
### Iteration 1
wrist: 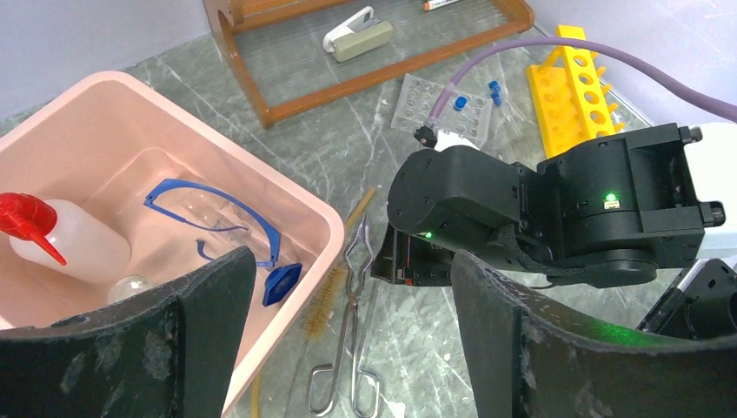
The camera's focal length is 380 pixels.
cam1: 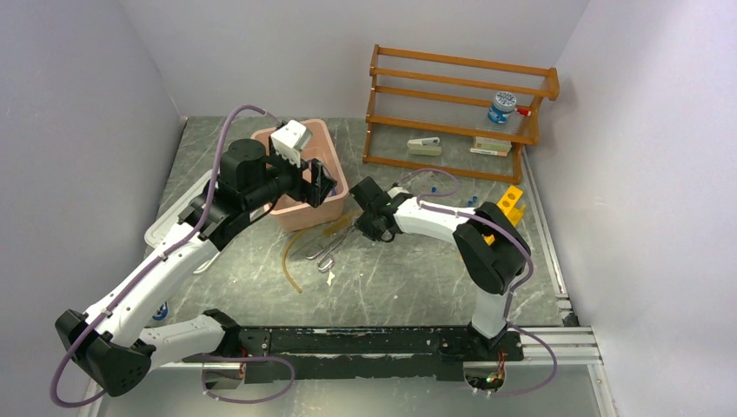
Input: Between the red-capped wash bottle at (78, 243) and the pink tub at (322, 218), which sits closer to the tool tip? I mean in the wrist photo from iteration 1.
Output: the pink tub

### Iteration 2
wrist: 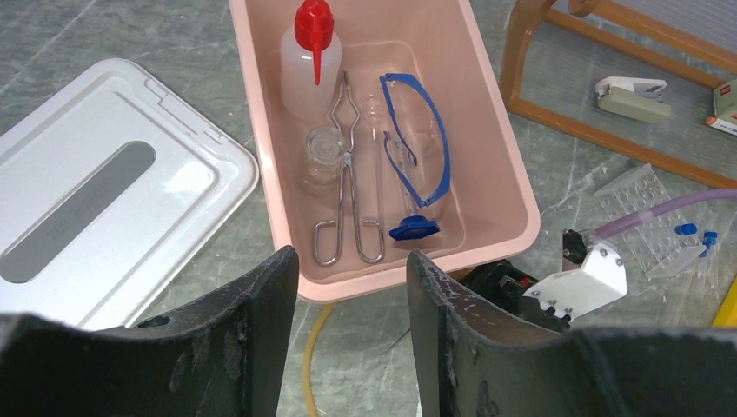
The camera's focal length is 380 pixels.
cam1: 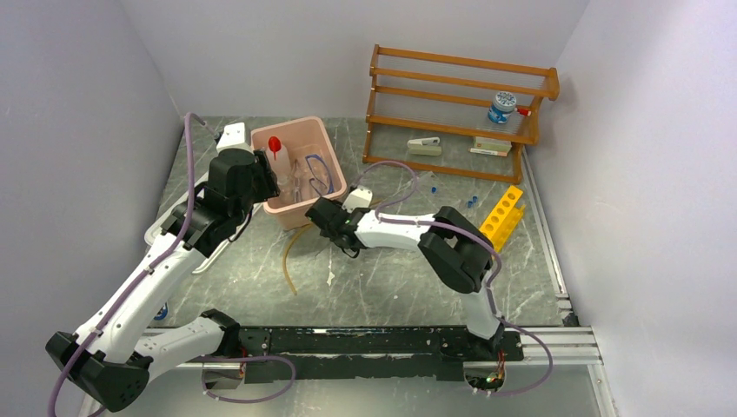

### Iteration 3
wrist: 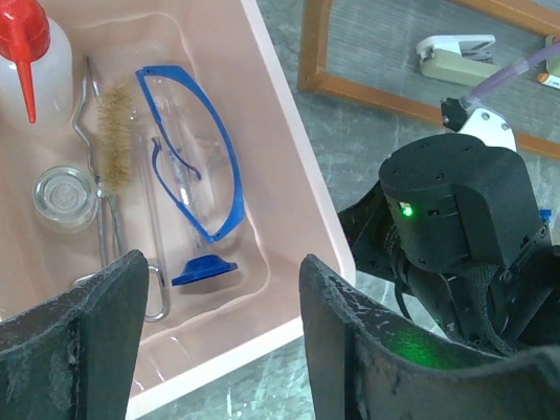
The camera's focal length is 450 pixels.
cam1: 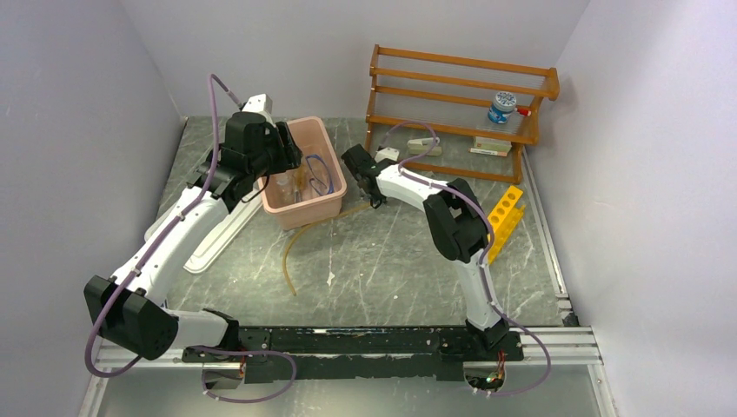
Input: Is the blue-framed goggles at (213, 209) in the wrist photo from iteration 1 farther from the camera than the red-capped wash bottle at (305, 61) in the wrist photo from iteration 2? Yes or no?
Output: yes
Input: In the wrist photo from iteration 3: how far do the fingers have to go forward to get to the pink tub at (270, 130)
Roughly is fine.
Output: approx. 16 centimetres
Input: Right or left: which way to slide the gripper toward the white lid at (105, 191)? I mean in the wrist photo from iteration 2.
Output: left
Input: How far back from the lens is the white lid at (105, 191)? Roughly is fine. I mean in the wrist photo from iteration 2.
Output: approx. 37 centimetres
